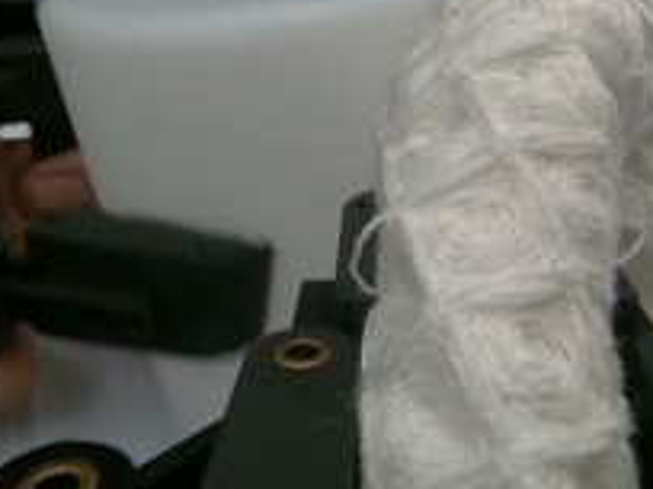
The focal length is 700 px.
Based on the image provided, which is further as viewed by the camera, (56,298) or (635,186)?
(56,298)

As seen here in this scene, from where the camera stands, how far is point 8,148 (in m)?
0.20

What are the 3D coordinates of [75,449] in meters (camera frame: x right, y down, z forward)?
(-0.023, 0.019, 0.067)

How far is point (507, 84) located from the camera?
2.75 inches

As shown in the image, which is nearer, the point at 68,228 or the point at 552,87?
the point at 552,87

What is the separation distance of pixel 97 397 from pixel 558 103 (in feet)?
0.68

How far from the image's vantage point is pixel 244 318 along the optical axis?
0.13 metres

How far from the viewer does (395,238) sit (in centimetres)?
7.1

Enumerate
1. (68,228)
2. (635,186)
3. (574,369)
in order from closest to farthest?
(574,369), (635,186), (68,228)

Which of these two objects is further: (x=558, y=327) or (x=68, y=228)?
(x=68, y=228)

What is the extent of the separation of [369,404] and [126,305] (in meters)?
0.07

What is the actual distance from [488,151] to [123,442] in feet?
0.61

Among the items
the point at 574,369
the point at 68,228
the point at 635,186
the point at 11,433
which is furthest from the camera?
the point at 11,433

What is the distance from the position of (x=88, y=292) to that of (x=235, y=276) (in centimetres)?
2.6

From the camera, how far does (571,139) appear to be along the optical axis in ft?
0.22

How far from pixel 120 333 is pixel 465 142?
0.273 ft

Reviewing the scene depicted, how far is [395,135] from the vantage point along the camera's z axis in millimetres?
76

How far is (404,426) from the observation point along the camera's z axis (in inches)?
2.47

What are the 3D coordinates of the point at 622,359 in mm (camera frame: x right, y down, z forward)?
(35, 14, 80)

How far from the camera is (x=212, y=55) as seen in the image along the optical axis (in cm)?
12.3

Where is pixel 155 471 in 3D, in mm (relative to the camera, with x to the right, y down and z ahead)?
(-17, 22, 72)

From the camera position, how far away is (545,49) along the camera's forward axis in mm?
70
